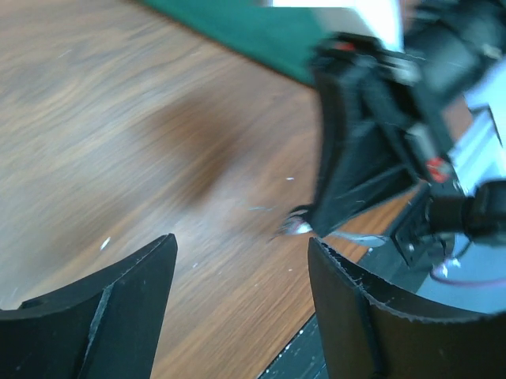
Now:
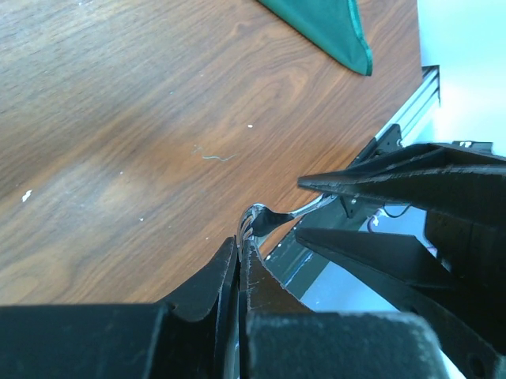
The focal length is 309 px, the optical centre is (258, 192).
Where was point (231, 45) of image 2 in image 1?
[265, 113]
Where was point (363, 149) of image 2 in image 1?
[414, 194]
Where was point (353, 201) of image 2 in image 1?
[411, 248]
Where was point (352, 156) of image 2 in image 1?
[402, 202]
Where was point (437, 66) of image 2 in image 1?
[487, 106]
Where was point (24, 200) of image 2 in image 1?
[102, 247]
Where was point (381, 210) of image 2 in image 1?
[449, 258]
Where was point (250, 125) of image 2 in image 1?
[289, 178]
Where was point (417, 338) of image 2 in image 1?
on the gripper
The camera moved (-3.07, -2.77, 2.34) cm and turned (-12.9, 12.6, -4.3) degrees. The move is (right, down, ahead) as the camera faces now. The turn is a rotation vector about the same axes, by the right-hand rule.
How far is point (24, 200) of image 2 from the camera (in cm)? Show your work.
In image 1: (102, 247)
Lens distortion: small
Corrected for the turn = (102, 247) rotated by (12.9, -12.6, 4.3) degrees = (5, 163)
Parallax in y = 163 − 200 = -37 px
Pixels from centre = 163 − 192 = -29 px
Depth = (focal length × move down − pixels from centre × move ahead) ÷ parallax = (309 × (-2.77) − (-29) × 2.34) ÷ (-37) = (-855.93 − (-67.86)) ÷ (-37) = -788.07 ÷ (-37) = 21.3 cm
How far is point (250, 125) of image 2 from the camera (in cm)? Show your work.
In image 1: (289, 178)
Lens distortion: small
Corrected for the turn = (289, 178) rotated by (12.9, -12.6, 4.3) degrees = (224, 106)
Parallax in x = 224 − 250 = -26 px
Pixels from centre = 224 − 258 = -34 px
Depth = (focal length × move right − pixels from centre × move ahead) ÷ parallax = (309 × (-3.07) − (-34) × 2.34) ÷ (-26) = (-948.63 − (-79.56)) ÷ (-26) = -869.07 ÷ (-26) = 33.4 cm
